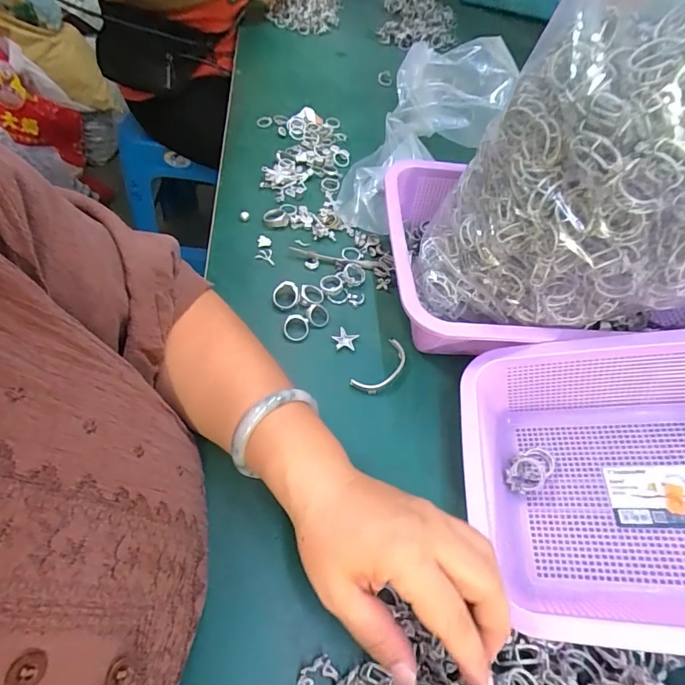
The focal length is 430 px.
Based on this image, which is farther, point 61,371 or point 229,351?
point 229,351

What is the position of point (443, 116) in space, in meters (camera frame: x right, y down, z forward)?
(0.131, -0.293, 0.553)

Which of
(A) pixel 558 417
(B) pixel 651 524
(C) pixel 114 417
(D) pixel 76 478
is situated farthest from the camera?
(A) pixel 558 417

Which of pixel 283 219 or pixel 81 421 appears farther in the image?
pixel 283 219

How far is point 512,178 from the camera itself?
0.280 meters

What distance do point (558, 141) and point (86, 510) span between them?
0.313m

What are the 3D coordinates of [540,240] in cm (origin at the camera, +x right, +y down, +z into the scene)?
(13.6, -7.0, 29.5)

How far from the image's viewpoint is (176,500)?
0.797 feet

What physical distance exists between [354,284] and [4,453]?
1.058 feet

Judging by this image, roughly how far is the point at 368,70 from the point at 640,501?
685 millimetres

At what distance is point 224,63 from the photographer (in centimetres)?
77.2

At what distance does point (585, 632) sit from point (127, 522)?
0.246m

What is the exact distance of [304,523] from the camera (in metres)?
0.237

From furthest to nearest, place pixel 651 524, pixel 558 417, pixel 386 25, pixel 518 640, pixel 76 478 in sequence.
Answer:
pixel 386 25 → pixel 558 417 → pixel 651 524 → pixel 518 640 → pixel 76 478

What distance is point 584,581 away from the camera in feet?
0.985

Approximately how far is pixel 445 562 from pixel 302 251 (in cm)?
32.8

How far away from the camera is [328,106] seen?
61.8 cm

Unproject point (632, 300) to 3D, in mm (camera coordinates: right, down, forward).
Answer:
(205, -30, 301)

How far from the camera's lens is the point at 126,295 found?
26.0 centimetres

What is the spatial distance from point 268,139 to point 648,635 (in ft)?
1.954

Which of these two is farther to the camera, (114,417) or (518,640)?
(518,640)

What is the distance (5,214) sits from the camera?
176 mm

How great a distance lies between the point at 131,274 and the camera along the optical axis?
26.4 cm
